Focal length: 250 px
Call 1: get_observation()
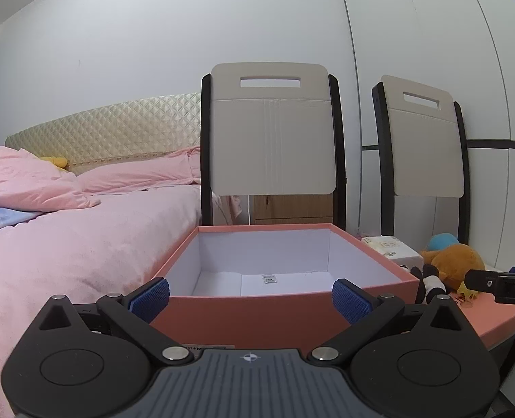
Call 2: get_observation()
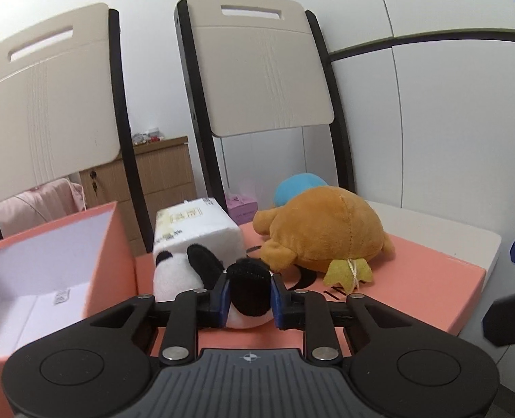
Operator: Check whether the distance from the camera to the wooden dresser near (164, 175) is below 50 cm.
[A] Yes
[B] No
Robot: B
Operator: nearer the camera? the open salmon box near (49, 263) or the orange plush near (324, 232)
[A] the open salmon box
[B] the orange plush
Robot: B
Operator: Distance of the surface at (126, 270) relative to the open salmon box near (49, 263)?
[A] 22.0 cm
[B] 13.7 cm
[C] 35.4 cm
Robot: A
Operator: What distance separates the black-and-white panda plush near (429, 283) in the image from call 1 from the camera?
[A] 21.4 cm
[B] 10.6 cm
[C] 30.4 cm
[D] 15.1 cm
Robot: C
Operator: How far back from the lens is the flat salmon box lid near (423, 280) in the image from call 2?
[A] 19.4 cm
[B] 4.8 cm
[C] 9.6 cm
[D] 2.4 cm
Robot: A
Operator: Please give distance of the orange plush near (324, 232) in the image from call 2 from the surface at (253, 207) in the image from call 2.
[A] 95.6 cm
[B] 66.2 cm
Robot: A
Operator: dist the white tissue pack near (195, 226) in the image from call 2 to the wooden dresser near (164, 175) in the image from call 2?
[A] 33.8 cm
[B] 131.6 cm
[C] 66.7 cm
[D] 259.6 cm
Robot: C
